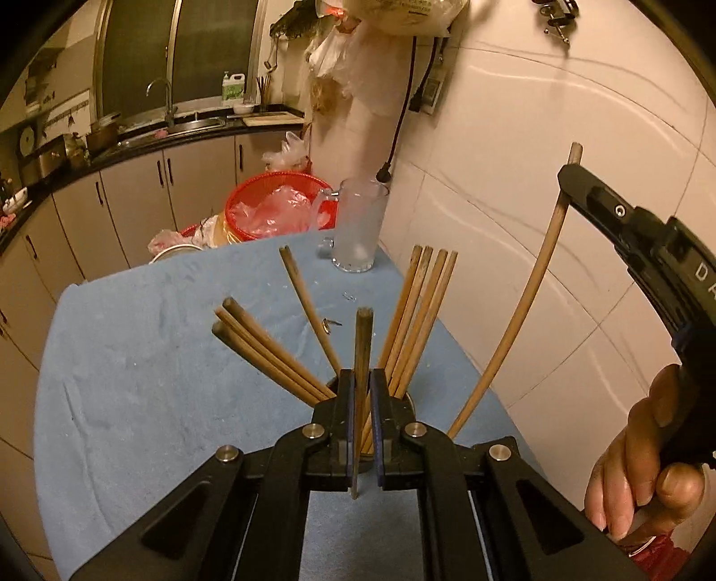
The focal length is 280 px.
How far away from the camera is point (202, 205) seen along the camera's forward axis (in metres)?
1.186

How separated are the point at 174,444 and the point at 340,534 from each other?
0.204 metres

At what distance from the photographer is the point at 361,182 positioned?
0.416 meters

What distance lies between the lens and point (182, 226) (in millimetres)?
1211

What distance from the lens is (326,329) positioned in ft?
1.256

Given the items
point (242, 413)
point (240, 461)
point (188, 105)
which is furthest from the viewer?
point (188, 105)

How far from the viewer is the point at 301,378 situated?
0.172 meters

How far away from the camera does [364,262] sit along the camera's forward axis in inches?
18.92

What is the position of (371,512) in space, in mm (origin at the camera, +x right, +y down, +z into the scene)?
(14, 214, 225)

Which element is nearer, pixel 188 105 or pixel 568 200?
pixel 568 200

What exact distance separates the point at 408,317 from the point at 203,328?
11.32 inches

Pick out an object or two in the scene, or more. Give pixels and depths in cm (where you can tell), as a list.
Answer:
- glass (358, 228)
- blue tabletop (134, 402): 24.3 cm
- holder (410, 405)

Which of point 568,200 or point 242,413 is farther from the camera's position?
point 242,413

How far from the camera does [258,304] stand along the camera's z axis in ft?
1.284

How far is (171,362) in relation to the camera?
29.6cm

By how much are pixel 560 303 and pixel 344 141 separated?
80.6cm

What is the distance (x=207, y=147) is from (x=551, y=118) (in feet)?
4.309

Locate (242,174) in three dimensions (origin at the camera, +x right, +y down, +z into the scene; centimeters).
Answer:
(-57.4, -66.2, 117.1)
